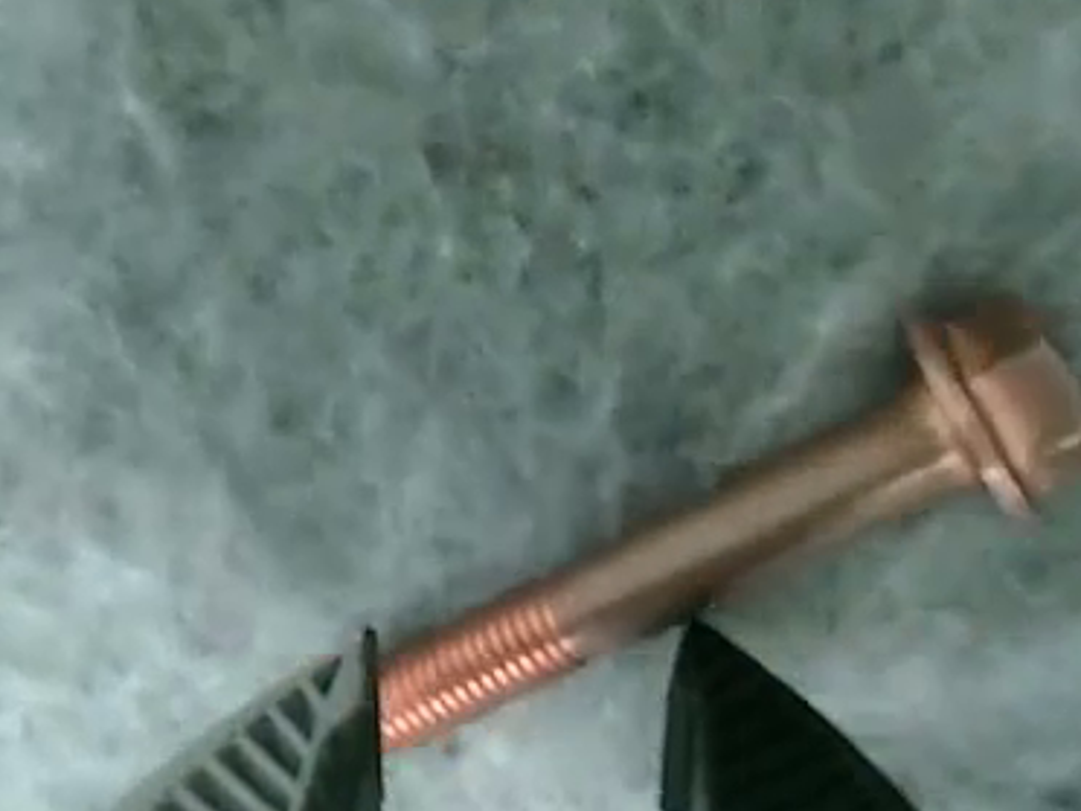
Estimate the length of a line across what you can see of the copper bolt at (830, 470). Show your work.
Physical size ~ 6.7 cm
Opposite edges: (466, 610), (1074, 378)
Apparent size = sqrt((1074 - 466)**2 + (610 - 378)**2) = 651 px
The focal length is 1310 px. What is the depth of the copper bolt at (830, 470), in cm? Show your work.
Distance from the camera = focal length * physical size / apparent size = 1310 * 6.7 / 651 = 13.5 cm
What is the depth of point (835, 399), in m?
0.14
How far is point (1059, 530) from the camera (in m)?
0.14
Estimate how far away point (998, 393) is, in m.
0.12
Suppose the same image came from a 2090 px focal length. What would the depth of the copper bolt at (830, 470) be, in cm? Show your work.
Distance from the camera = focal length * physical size / apparent size = 2090 * 6.7 / 651 = 21.5 cm
